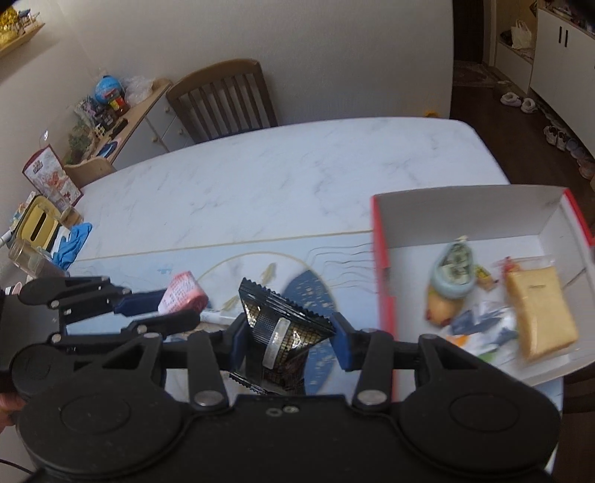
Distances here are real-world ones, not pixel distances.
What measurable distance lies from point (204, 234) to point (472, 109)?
2157 millimetres

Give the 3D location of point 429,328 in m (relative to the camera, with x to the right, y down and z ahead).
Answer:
(0.160, 0.088, 0.287)

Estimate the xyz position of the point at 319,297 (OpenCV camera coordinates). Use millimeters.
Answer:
(34, 56, 348)

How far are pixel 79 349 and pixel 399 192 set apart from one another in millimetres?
306

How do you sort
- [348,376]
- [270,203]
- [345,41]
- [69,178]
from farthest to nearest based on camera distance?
[345,41]
[69,178]
[270,203]
[348,376]

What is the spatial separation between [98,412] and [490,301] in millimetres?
362

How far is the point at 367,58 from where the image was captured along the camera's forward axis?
920 millimetres

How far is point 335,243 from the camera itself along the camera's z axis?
0.383m

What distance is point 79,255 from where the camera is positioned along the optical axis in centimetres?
54.7

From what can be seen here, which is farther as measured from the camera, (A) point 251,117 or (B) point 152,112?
(A) point 251,117

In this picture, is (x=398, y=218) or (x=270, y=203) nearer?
(x=398, y=218)

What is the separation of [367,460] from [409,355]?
5.3 centimetres

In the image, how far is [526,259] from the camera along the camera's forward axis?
28.5cm

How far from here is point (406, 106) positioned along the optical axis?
1.104 metres

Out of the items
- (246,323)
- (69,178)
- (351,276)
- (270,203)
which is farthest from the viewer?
(69,178)

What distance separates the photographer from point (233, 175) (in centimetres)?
51.7

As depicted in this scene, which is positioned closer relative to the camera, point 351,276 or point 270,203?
point 351,276

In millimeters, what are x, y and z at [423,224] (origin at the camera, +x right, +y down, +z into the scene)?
(157, -36, 306)

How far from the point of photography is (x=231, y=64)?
0.903 meters

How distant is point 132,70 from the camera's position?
919 mm

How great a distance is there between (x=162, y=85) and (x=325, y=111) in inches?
30.55

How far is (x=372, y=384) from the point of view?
2.46 inches

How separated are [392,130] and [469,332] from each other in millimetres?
406
